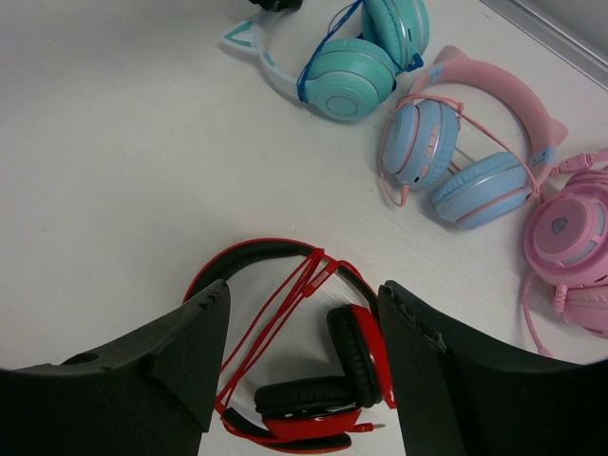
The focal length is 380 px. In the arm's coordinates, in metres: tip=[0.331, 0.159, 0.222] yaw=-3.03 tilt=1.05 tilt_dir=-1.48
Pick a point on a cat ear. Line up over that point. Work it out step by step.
Cat ear: at (239, 37)
Where the gripper would land: (300, 300)
Error right in the image ≈ -0.065 m
Error up in the image ≈ 0.285 m
Image right, in the arm's axes = (cos(yaw), sin(yaw)) = (cos(-3.03), sin(-3.03)) = (-0.994, -0.111)
Image up, in the arm's axes = (-sin(yaw), cos(yaw)) = (0.111, -0.994)
Move = error right · image right + error up · image up = -0.065 · (-0.994, -0.111) + 0.285 · (0.111, -0.994) = (0.096, -0.276) m
Goal = tip + move = (0.331, 0.159) + (0.096, -0.276) = (0.427, -0.117) m
Length of the move = √(0.096² + (-0.276)²) = 0.292 m
Lined up before the move (within 0.02 m)? 0.292 ≥ 0.02, so no
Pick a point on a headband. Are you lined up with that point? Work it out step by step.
Headband: at (452, 66)
Where the gripper would land: (300, 300)
Error right in the image ≈ 0.166 m
Error up in the image ≈ 0.246 m
Image right, in the arm's axes = (cos(yaw), sin(yaw)) = (cos(-3.03), sin(-3.03)) = (-0.994, -0.111)
Image up, in the arm's axes = (-sin(yaw), cos(yaw)) = (0.111, -0.994)
Move = error right · image right + error up · image up = 0.166 · (-0.994, -0.111) + 0.246 · (0.111, -0.994) = (-0.138, -0.263) m
Goal = tip + move = (0.331, 0.159) + (-0.138, -0.263) = (0.193, -0.104) m
Length of the move = √((-0.138)² + (-0.263)²) = 0.297 m
Lined up (within 0.02 m)? 0.297 ≥ 0.02, so no
